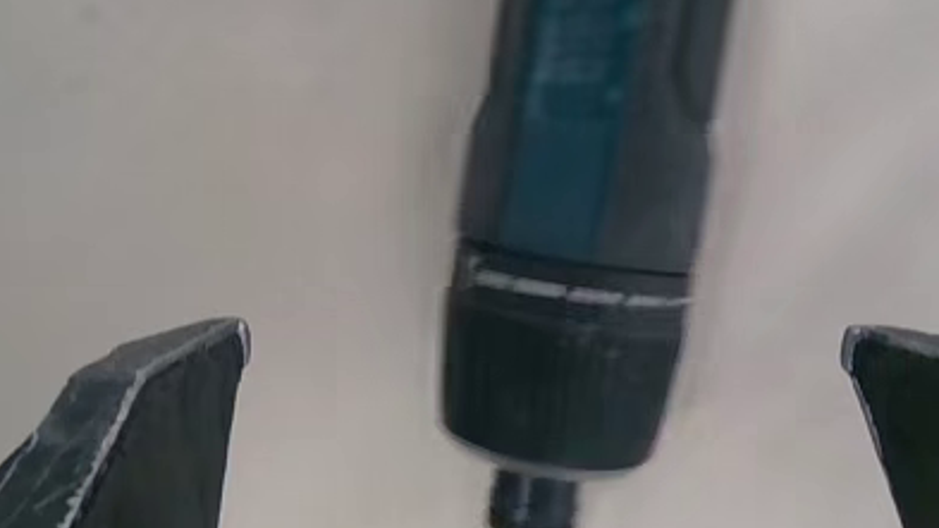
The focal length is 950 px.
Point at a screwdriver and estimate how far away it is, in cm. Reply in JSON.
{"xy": [581, 199], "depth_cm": 14.0}
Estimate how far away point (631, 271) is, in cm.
14.1
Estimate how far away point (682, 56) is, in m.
0.141
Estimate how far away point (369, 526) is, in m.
0.176
